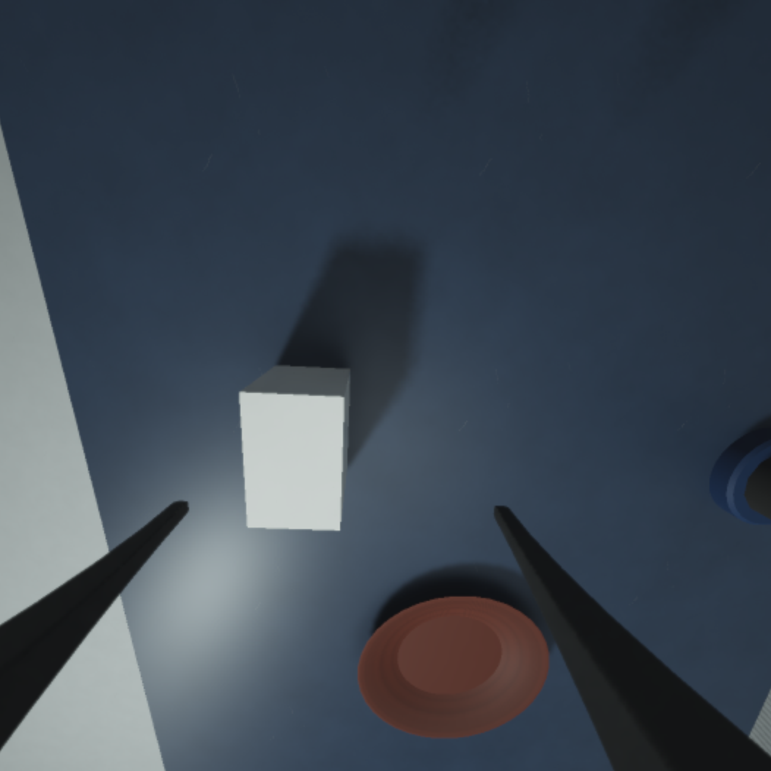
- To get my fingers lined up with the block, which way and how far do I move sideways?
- Lining my fingers up with the block takes a sideways move of 3.8 cm to the left.
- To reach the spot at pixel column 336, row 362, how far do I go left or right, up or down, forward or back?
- Reaching the spot at pixel column 336, row 362 means the fingers travel 2.1 cm to the left, 2.1 cm up and 18.0 cm forward.
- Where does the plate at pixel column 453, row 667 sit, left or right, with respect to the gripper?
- From the hand's current position, the plate is to the right.
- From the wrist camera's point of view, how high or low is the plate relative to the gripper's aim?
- Measured in the wrist cam image, the plate's vertical distance from the end effector's aim line is 31.3 cm down.
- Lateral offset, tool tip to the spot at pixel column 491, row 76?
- To line the gripper up with the spot at pixel column 491, row 76, it needs to move 8.9 cm to the right.
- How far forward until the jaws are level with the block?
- In the pointing direction, the distance still to close between the jaws and the block is 9.1 cm.
